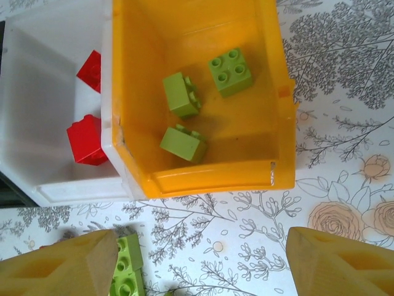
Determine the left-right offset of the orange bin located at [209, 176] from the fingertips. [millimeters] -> The left-right offset of the orange bin located at [209, 176] with respect to the end effector is 8 mm right.
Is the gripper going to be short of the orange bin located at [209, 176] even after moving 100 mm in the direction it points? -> No
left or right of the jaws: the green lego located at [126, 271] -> To center on the green lego located at [126, 271], the arm must translate left.
